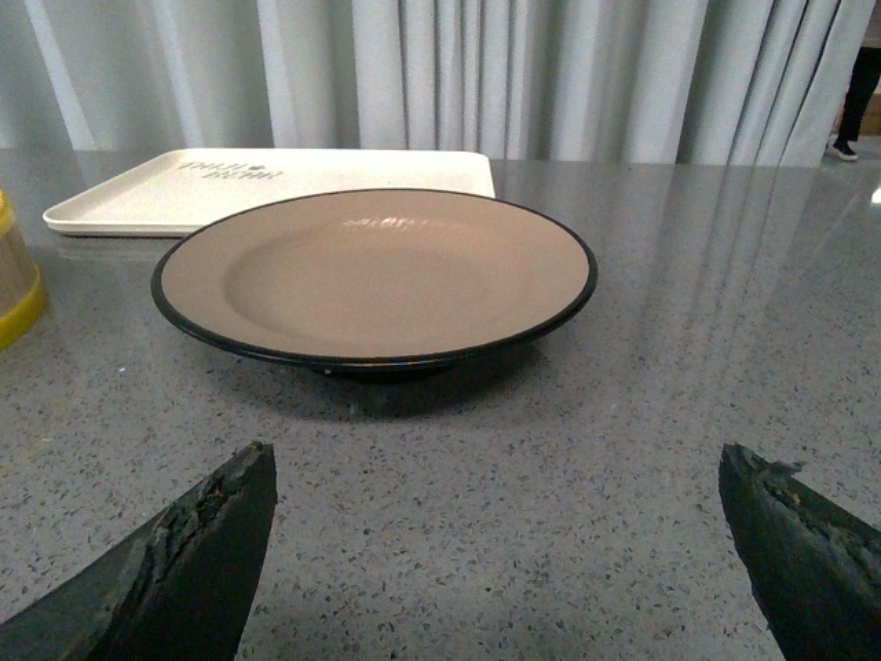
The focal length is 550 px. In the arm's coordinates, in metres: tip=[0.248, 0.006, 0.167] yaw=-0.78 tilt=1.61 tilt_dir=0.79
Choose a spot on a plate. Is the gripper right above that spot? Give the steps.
Plate: at (373, 269)
Where the gripper would land: below the image
Offset right in the image ~ -0.050 m
Offset up in the image ~ 0.233 m
Image right, in the arm's axes = (cos(yaw), sin(yaw)) = (cos(-0.78), sin(-0.78)) = (0.711, -0.703)
Image up, in the arm's axes = (-sin(yaw), cos(yaw)) = (0.703, 0.711)
Move = offset right * image right + offset up * image up = -0.050 * (0.711, -0.703) + 0.233 * (0.703, 0.711) = (0.128, 0.201) m
New position = tip + move = (0.248, 0.006) + (0.128, 0.201) = (0.376, 0.207) m
Distance to move = sqrt(0.128**2 + 0.201**2) = 0.238 m
Lined up (within 0.02 m)? 0.238 >= 0.02, so no
